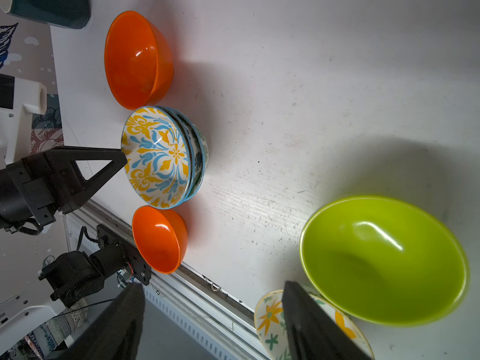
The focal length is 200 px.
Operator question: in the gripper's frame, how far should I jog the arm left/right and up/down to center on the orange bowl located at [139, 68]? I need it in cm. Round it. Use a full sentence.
The sideways and vertical offset from the gripper's axis to the orange bowl located at [139, 68] is 11 centimetres left and 9 centimetres up.
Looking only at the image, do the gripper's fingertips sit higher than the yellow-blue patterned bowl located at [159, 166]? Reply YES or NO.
NO.
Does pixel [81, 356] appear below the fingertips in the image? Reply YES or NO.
YES.
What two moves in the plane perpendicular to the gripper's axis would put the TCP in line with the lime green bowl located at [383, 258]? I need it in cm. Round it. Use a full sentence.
In the gripper's frame, pointing the fingers straight at the lime green bowl located at [383, 258] calls for a shift of 17 centimetres right and 7 centimetres down.
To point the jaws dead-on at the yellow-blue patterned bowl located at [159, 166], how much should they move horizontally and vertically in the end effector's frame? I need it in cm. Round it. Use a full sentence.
To line the gripper up with the yellow-blue patterned bowl located at [159, 166] in its own frame, it should move 8 centimetres left and 3 centimetres down.
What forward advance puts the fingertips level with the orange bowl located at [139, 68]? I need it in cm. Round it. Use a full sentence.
Along the tool axis, the orange bowl located at [139, 68] sits beyond the tool tip by 28 centimetres.
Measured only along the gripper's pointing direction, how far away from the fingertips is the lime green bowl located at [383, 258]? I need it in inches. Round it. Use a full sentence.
The along-axis distance from the fingertips to the lime green bowl located at [383, 258] works out to 3 inches.
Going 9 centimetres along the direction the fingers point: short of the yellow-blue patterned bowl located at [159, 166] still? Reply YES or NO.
YES
